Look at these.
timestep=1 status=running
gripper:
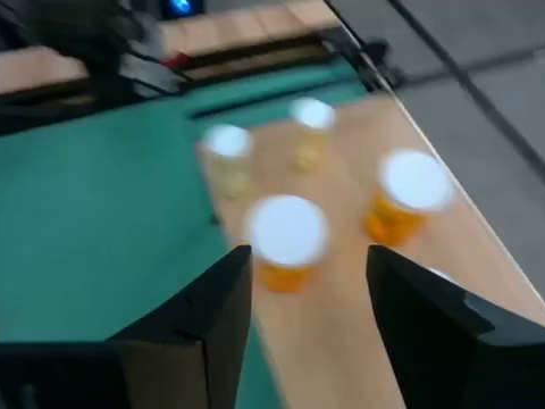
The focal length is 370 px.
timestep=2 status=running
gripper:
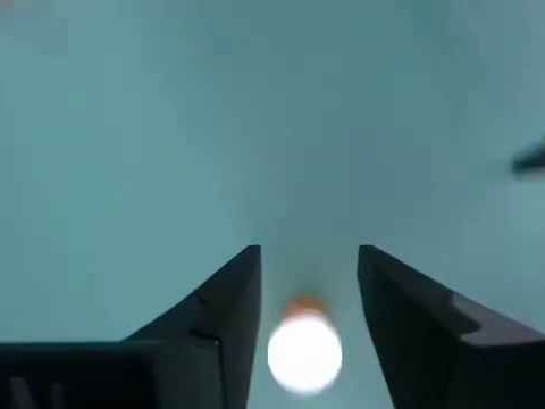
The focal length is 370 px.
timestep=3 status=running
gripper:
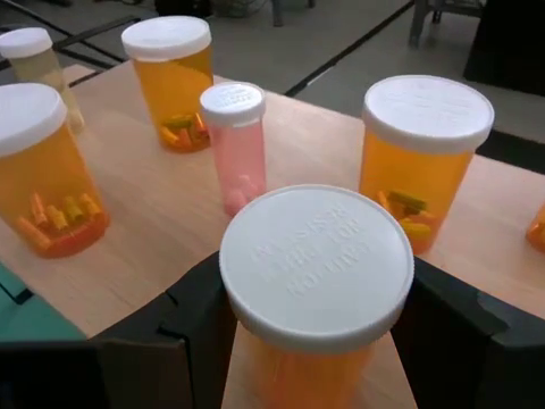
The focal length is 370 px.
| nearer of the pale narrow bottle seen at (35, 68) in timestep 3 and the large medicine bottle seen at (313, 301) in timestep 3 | the large medicine bottle |
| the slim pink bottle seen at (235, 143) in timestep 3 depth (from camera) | 15.1 cm |
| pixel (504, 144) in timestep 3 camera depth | 173.2 cm |
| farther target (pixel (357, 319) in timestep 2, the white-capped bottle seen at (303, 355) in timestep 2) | pixel (357, 319) in timestep 2 |
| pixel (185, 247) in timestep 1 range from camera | 43.6 cm |
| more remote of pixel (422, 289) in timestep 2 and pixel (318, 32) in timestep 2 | pixel (318, 32) in timestep 2 |
